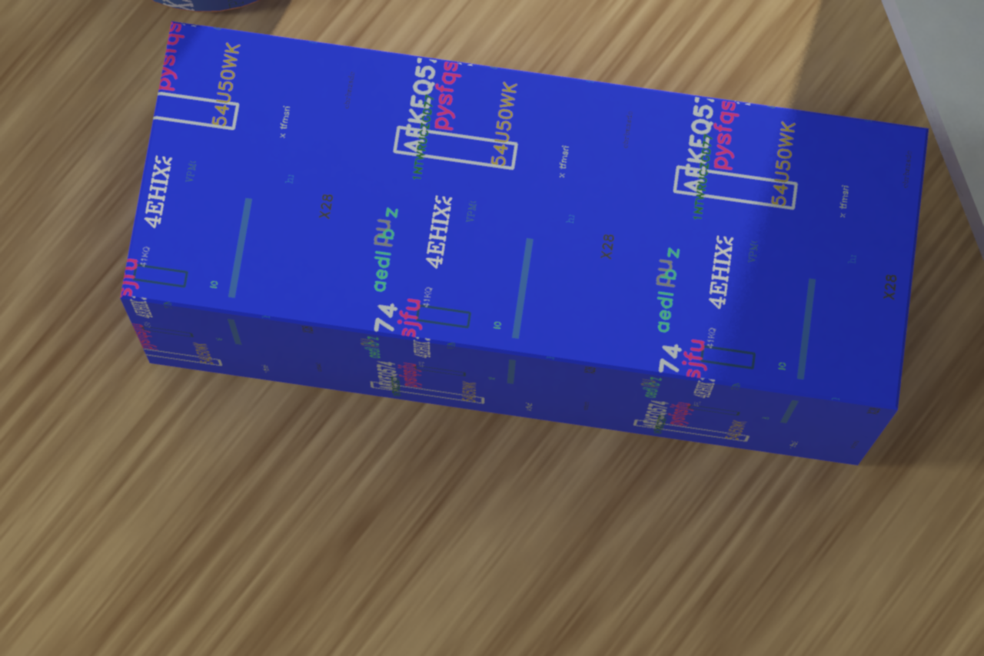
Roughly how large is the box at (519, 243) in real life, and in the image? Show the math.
Real size ~ 20.2 cm
Endpoints: (140, 189), (909, 299)
Size in the image = sqrt((909 - 140)**2 + (299 - 189)**2) = 777 px
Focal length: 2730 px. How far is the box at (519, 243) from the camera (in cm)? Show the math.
Depth = focal length * real size / size in the image = 2730 * 20.2 / 777 = 71.0 cm
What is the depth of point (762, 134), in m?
0.716
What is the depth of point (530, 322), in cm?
70.3
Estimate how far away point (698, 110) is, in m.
0.718
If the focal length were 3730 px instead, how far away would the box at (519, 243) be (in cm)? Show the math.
Depth = focal length * real size / size in the image = 3730 * 20.2 / 777 = 97.0 cm
